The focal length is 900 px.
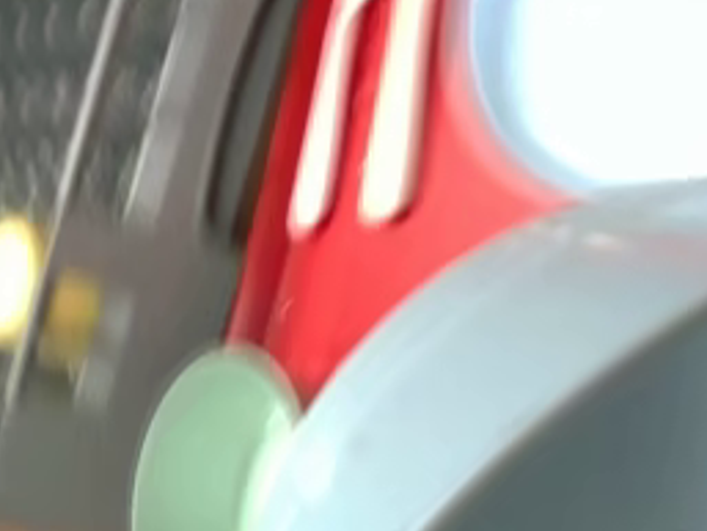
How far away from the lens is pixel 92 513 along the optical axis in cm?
42.8

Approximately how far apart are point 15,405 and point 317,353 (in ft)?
0.480

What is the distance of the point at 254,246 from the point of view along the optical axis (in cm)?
42.5

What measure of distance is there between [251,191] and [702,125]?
222 mm

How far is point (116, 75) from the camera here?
0.418 metres

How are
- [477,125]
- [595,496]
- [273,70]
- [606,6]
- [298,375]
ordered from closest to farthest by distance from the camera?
1. [595,496]
2. [606,6]
3. [477,125]
4. [298,375]
5. [273,70]

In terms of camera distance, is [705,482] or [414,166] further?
[414,166]

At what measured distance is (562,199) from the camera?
0.312m

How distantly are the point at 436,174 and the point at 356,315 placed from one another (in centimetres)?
6.4

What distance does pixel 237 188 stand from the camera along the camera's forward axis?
1.476 ft

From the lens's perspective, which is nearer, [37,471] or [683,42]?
[683,42]

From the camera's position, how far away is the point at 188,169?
0.440 metres

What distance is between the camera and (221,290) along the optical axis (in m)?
0.460

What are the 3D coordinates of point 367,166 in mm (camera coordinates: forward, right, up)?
(382, 5, 41)

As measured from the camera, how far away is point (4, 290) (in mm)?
403

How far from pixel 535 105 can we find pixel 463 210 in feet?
0.146

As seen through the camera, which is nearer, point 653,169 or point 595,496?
point 595,496

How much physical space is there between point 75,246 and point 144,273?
3.9 cm

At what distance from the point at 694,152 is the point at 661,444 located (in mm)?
173

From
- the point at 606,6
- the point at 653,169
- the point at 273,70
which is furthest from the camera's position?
the point at 273,70

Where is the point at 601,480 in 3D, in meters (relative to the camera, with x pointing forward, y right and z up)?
(0.129, 0.034, -0.030)

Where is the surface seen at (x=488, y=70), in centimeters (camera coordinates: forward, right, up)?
(34.4, 4.9, 7.2)

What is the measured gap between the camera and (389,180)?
36.9cm
